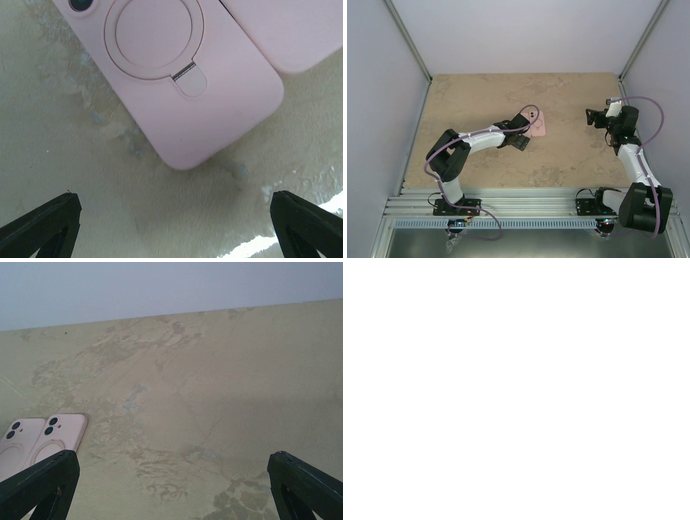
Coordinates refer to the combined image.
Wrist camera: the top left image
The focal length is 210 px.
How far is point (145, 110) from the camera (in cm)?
11.8
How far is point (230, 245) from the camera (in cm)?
11.9
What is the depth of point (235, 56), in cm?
11.1
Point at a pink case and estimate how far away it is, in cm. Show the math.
Pixel: (182, 80)
Endpoints: (114, 91), (228, 12)
Size in the image = √((228 − 114)² + (91 − 12)²) = 139 px
Real size ≈ 7.5 cm
Distance = focal length × real size / size in the image = 210 × 7.5 / 139 = 11.3 cm
